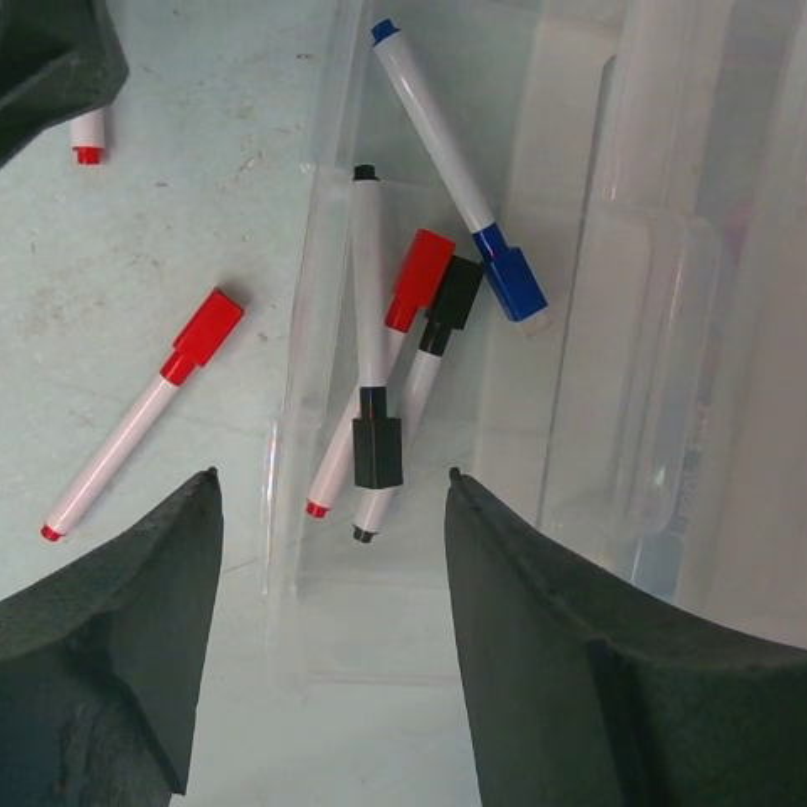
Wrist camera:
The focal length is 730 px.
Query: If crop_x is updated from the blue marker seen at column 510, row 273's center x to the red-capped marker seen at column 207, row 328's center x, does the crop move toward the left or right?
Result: left
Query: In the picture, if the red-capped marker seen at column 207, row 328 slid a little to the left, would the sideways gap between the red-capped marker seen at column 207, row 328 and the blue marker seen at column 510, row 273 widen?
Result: yes
